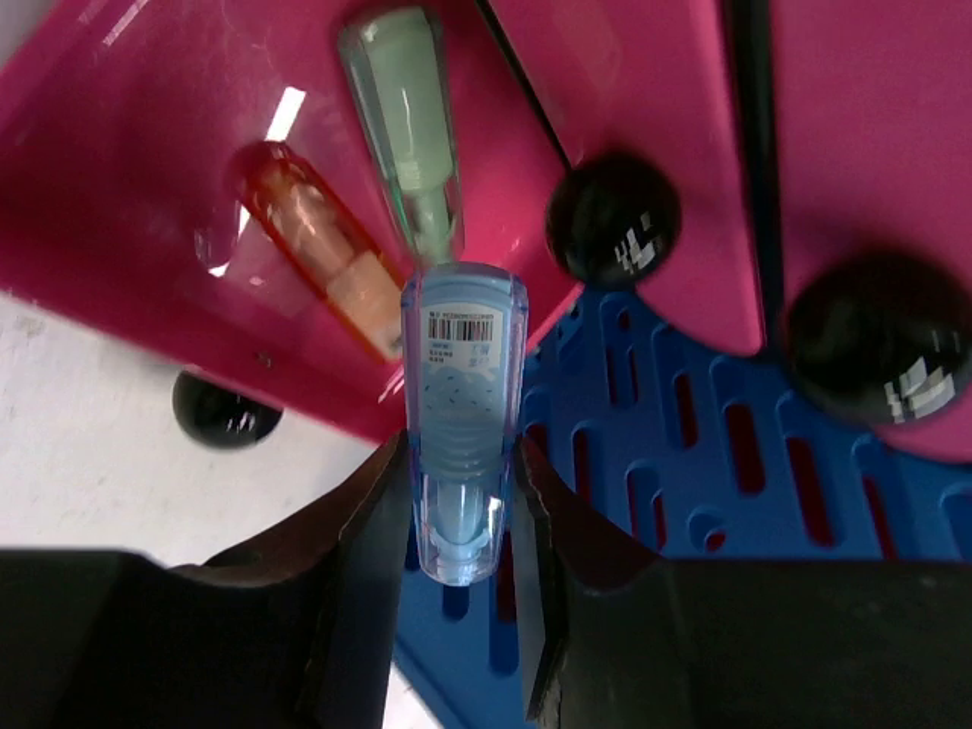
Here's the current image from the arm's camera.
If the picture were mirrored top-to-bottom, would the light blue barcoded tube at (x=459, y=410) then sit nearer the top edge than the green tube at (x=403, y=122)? yes
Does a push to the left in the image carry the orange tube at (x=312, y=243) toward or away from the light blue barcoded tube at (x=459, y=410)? away from
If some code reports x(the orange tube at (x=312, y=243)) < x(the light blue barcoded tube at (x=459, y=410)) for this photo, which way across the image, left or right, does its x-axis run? right
